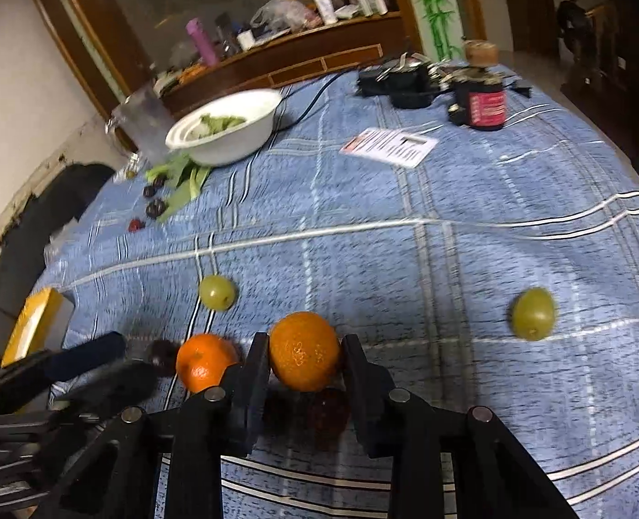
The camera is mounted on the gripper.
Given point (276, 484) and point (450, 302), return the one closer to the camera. point (276, 484)
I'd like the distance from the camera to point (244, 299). 0.182 m
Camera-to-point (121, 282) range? 0.226 m
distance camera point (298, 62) 0.792 m
